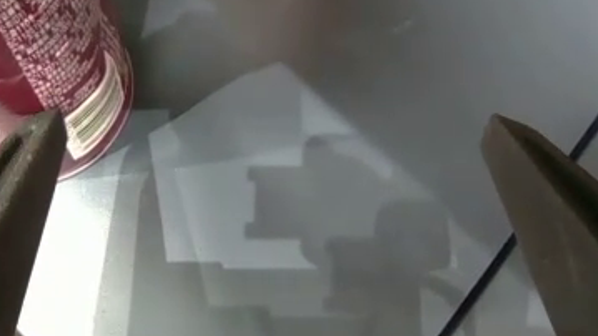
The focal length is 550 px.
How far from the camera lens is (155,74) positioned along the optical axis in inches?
7.88

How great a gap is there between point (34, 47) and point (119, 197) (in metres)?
0.097

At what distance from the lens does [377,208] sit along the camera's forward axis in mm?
208

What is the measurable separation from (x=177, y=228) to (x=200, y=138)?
0.112 feet

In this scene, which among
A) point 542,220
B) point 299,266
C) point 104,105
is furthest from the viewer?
point 299,266

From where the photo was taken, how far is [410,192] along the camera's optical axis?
0.213 m

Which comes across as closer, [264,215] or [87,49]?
[87,49]

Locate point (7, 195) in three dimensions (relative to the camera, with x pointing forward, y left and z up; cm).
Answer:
(8.6, 4.8, -0.5)

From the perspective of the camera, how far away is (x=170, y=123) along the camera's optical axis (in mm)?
197

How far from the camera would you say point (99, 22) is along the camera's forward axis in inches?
4.85

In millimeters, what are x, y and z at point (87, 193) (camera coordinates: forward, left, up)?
(186, 75, -9)

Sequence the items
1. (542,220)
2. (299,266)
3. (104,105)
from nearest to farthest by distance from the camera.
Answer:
1. (542,220)
2. (104,105)
3. (299,266)

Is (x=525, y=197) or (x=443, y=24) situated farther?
(x=443, y=24)

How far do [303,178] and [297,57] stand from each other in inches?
1.92

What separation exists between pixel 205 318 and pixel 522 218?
0.375 feet

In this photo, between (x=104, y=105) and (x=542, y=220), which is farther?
(x=104, y=105)

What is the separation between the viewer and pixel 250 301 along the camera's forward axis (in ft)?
0.624

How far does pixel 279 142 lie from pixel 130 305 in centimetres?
7.9

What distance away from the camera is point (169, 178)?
0.193 meters

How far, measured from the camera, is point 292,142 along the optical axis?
0.206 metres

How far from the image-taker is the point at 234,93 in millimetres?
205

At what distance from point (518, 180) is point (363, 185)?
10.1cm

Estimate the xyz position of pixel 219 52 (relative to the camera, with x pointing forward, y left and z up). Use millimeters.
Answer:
(208, 31, 45)
